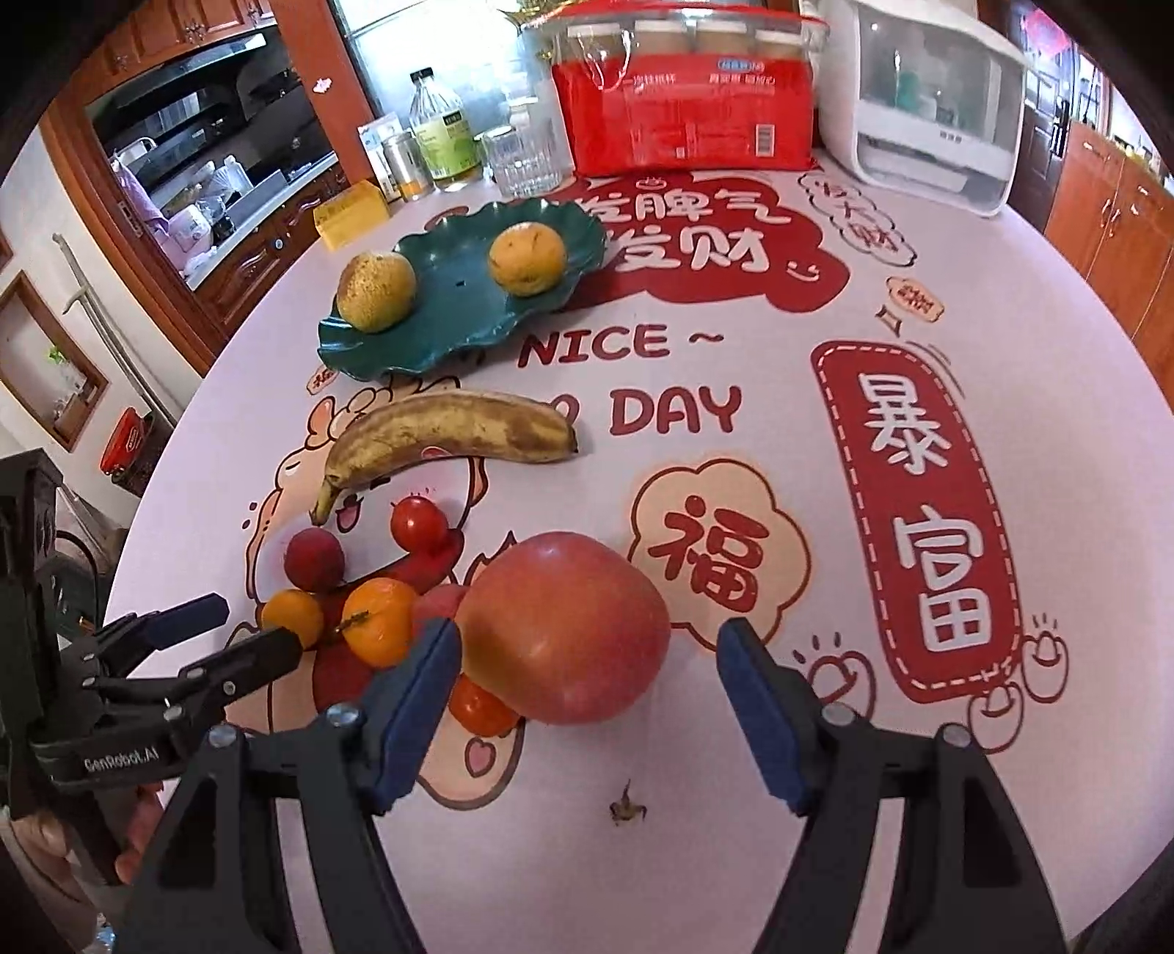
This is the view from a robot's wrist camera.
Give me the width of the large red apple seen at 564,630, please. 6.2 centimetres
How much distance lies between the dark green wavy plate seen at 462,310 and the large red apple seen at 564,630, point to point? 26.6 centimetres
